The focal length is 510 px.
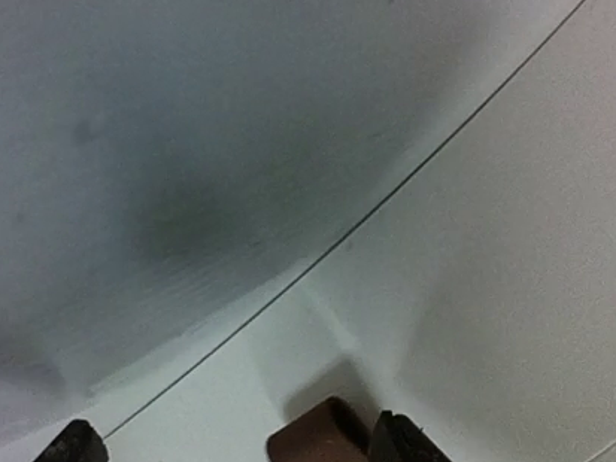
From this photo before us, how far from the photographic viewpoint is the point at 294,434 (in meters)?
0.11

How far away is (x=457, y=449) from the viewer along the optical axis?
0.353ft

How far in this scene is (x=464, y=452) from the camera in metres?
0.11

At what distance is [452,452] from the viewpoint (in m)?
0.11

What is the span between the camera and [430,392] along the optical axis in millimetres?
111

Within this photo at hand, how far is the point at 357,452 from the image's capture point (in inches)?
4.38

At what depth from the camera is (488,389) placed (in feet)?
0.34

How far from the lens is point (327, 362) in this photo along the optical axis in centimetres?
11.9

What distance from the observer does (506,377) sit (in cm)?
10.3
